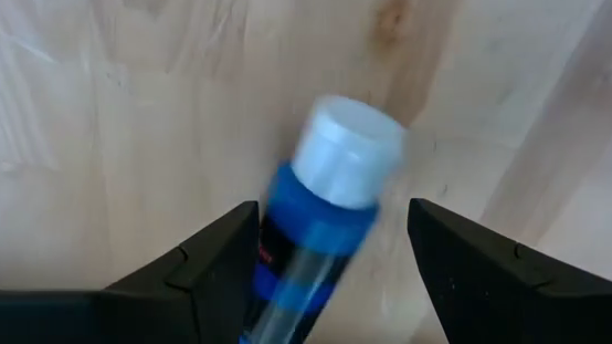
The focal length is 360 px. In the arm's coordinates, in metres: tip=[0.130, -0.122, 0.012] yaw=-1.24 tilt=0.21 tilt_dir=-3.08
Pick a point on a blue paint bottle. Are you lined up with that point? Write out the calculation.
Blue paint bottle: pixel (325, 185)
Spot straight below the gripper: (331, 210)
Error right in the picture ≈ -0.001 m
Error up in the picture ≈ 0.011 m
Picture right, in the arm's axes = (cos(yaw), sin(yaw)) = (cos(-1.24), sin(-1.24)) = (0.325, -0.946)
Picture up, in the arm's axes = (-sin(yaw), cos(yaw)) = (0.946, 0.325)
Move = error right * picture right + error up * picture up = -0.001 * (0.325, -0.946) + 0.011 * (0.946, 0.325) = (0.010, 0.005) m
Target = tip + move = (0.130, -0.122) + (0.010, 0.005) = (0.140, -0.117) m
Length of the move = sqrt(0.010^2 + 0.005^2) = 0.011 m
Lined up (within 0.02 m)? 0.011 < 0.02, so yes
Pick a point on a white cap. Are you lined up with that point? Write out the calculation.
White cap: pixel (350, 148)
Spot straight below the gripper: (331, 210)
Error right in the picture ≈ 0.005 m
Error up in the picture ≈ 0.023 m
Picture right, in the arm's axes = (cos(yaw), sin(yaw)) = (cos(-1.24), sin(-1.24)) = (0.325, -0.946)
Picture up, in the arm's axes = (-sin(yaw), cos(yaw)) = (0.946, 0.325)
Move = error right * picture right + error up * picture up = 0.005 * (0.325, -0.946) + 0.023 * (0.946, 0.325) = (0.023, 0.003) m
Target = tip + move = (0.130, -0.122) + (0.023, 0.003) = (0.153, -0.119) m
Length of the move = sqrt(0.023^2 + 0.003^2) = 0.023 m
Lined up (within 0.02 m)? 0.023 >= 0.02, so no
